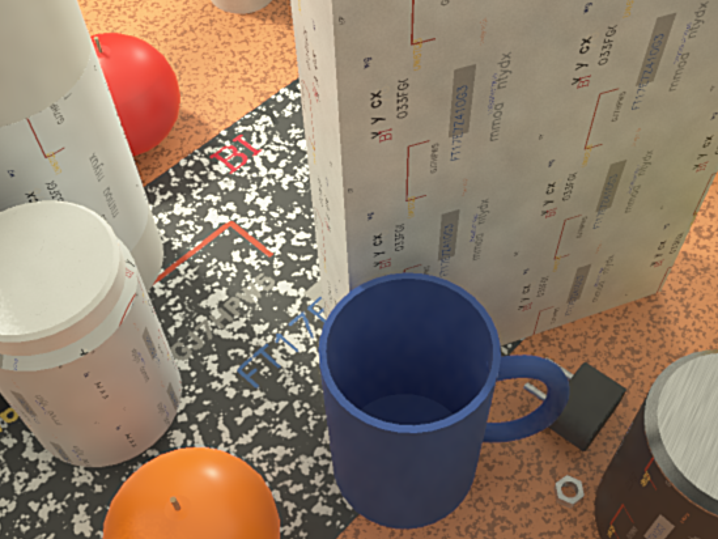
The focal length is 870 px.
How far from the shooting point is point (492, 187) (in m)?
0.36

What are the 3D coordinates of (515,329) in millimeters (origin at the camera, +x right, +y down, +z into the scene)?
(85, 32, 470)

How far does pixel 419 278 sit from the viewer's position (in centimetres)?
37.2

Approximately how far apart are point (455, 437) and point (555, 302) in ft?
0.46

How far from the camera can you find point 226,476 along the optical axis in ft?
1.24

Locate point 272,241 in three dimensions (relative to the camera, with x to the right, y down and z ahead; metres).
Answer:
(-0.051, -0.017, 0.526)

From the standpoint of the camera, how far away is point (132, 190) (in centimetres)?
45.9

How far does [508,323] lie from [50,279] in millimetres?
228

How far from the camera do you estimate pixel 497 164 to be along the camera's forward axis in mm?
346

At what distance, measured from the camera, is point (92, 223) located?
37.6 centimetres

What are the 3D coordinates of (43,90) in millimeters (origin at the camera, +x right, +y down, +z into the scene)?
(-129, -74, 368)

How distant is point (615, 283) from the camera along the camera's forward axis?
468mm

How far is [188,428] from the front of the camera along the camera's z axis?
459 mm

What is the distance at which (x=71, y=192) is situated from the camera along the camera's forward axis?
16.33 inches

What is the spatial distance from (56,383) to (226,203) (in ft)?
0.65
